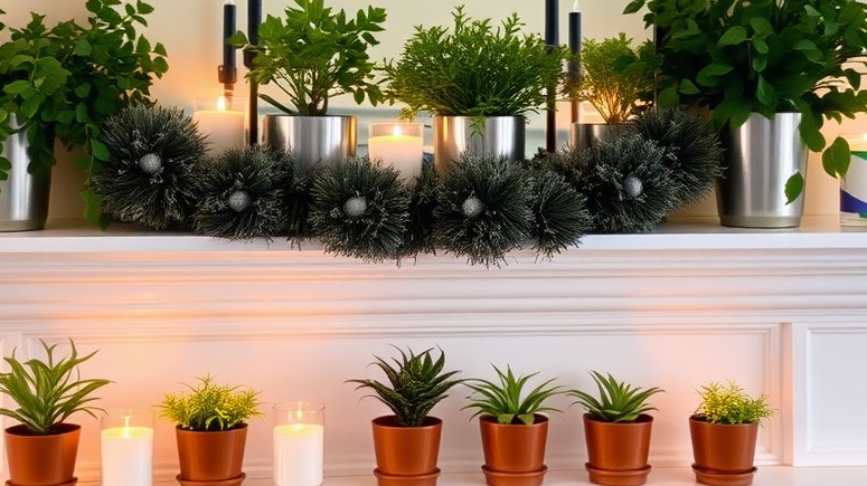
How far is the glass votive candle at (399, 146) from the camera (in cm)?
166.1
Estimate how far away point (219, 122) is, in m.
1.705
